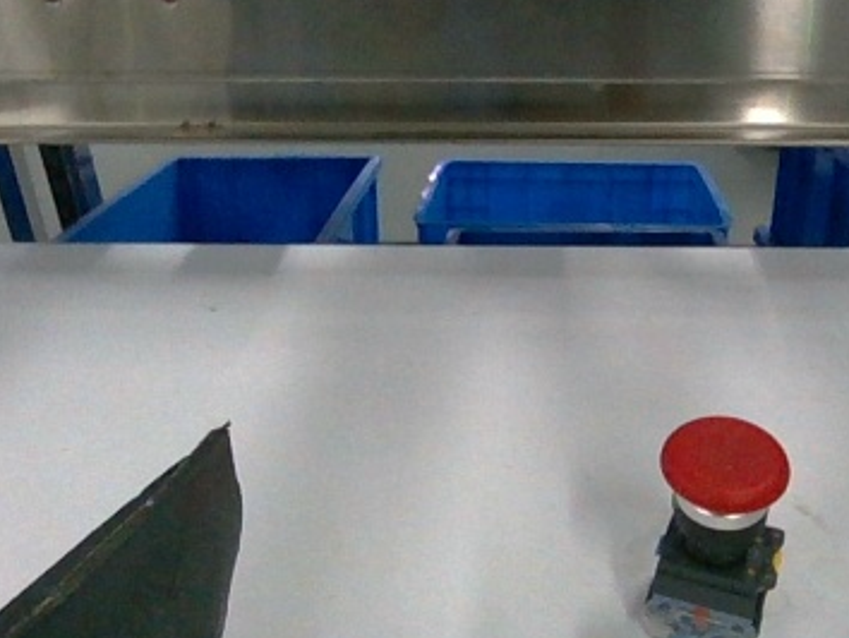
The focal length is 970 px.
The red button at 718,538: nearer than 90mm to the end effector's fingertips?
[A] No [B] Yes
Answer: A
